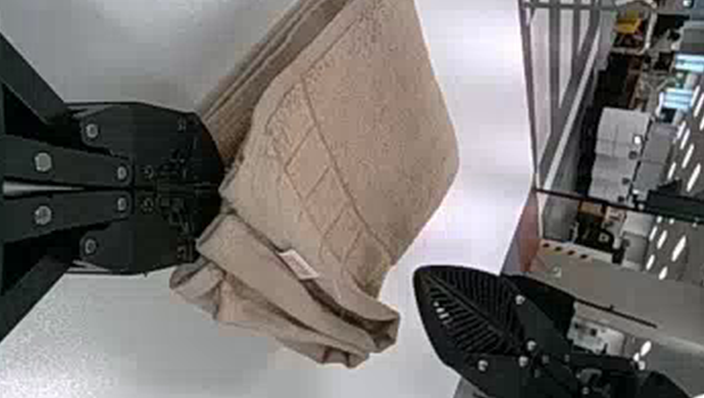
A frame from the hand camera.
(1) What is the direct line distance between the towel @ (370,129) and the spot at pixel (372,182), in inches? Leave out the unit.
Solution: 1.4
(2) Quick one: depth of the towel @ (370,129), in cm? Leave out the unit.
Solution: 25.3
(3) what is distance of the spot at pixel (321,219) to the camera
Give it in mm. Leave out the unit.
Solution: 242
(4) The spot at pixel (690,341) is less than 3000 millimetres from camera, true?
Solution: No
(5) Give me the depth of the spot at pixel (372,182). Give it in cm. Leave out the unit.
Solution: 27.1
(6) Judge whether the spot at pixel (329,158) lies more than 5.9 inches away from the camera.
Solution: Yes
